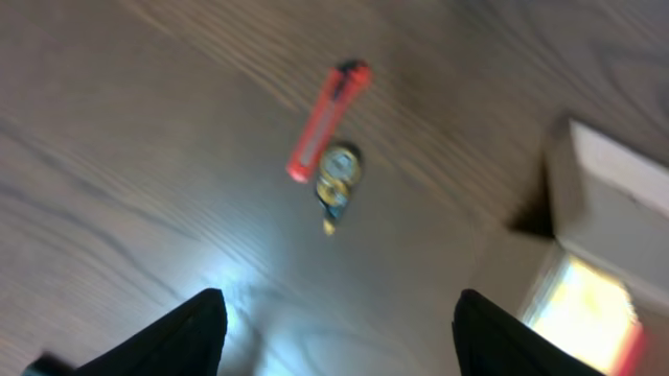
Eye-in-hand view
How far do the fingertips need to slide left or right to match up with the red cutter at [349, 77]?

0.6 inches right

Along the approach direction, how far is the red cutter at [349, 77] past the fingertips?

12.8 inches

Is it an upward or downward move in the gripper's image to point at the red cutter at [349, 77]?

up

